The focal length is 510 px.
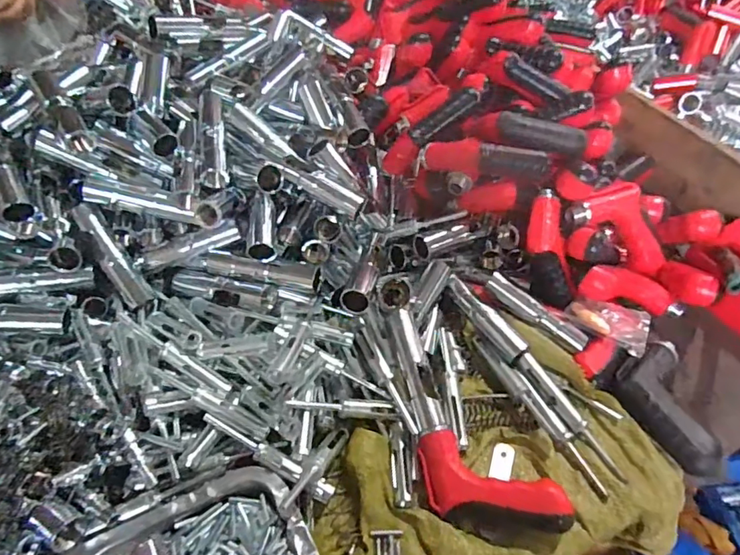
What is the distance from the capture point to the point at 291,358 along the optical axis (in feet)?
1.488

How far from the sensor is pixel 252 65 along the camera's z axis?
2.201 feet

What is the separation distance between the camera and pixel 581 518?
0.444 meters

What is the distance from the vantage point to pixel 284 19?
0.691 meters

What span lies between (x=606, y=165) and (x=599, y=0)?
582 mm

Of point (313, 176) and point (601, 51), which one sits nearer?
point (313, 176)

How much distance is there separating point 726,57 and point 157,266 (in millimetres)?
964

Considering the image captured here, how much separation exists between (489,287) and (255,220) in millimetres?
258

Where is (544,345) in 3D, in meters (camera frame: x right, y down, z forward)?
(0.179, 0.070, 0.528)

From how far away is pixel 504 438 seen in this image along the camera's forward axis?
1.617 feet

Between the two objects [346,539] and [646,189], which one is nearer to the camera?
[346,539]

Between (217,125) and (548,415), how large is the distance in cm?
45.5

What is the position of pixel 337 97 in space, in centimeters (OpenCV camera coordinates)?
(-3.8, -21.0, 59.9)

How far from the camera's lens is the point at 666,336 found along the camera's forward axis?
1.949ft

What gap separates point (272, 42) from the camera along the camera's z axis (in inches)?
27.31

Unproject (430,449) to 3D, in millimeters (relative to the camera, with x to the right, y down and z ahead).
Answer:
(54, 153, 456)

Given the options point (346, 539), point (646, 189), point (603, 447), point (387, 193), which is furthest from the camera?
point (646, 189)

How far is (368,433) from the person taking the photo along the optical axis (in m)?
0.476

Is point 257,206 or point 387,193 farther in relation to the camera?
point 387,193

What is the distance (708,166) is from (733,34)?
362 millimetres

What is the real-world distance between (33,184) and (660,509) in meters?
0.672

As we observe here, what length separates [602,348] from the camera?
0.533m

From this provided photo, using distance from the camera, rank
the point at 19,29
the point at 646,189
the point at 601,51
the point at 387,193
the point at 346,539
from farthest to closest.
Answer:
the point at 19,29 > the point at 601,51 > the point at 646,189 > the point at 387,193 > the point at 346,539
